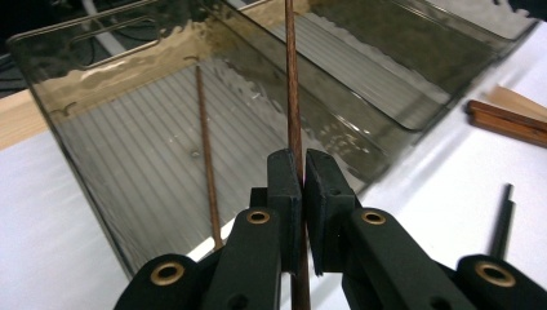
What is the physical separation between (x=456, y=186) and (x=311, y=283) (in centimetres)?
16.7

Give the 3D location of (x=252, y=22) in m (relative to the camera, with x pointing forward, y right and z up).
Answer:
(0.252, -0.019, 0.119)

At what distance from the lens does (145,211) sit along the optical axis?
0.738 ft

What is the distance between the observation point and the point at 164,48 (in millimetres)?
303

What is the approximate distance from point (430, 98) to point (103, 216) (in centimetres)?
33.7

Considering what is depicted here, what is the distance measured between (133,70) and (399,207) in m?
0.30

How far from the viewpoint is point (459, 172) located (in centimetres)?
27.1

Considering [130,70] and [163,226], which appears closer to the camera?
[163,226]

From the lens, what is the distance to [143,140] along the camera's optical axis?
0.26 meters

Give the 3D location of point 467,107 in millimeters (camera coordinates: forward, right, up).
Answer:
(312, 218, 53)

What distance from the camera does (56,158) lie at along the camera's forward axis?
9.58 inches

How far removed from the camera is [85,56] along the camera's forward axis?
0.26 m

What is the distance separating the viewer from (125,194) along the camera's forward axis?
23.1 cm

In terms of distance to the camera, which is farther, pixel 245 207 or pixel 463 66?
pixel 463 66

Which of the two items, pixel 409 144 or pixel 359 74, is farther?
pixel 359 74

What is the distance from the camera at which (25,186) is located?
0.746 ft

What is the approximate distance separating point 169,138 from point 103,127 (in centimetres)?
6.6

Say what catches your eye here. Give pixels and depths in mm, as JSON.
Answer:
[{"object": "brown chopstick", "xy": [293, 97], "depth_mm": 123}]
